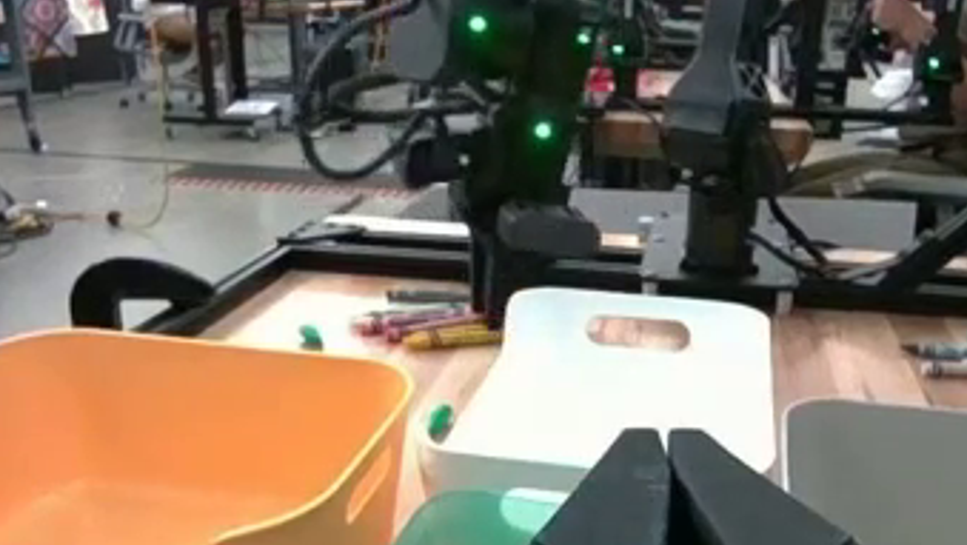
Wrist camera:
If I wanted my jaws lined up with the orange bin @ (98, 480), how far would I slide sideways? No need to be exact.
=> left by 250 mm
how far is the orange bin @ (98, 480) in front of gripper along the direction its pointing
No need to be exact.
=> 299 mm
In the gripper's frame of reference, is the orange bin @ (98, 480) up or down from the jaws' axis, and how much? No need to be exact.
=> down by 174 mm
